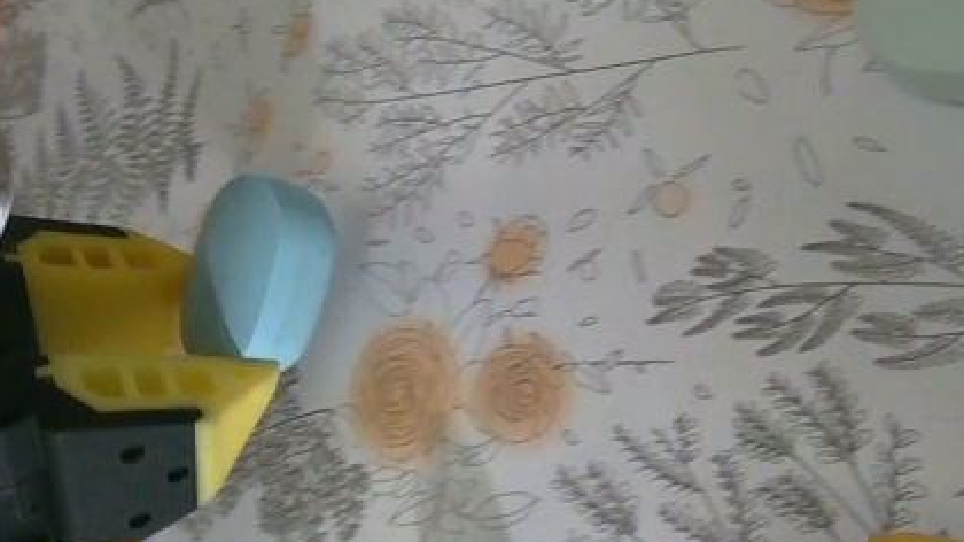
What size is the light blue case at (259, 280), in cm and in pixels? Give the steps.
Actual size ≈ 5.0 cm
Opposite edges: (242, 357), (281, 182)
Size in pixels = √((281 − 242)² + (357 − 182)²) = 179 px
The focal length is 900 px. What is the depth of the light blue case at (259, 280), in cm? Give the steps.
Depth = focal length × actual size / size in pixels = 900 × 5.0 / 179 = 25.1 cm
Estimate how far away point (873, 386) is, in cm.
18.9
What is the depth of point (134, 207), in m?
0.37
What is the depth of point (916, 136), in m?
0.19
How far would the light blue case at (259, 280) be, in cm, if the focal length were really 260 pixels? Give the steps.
Depth = focal length × actual size / size in pixels = 260 × 5.0 / 179 = 7.3 cm
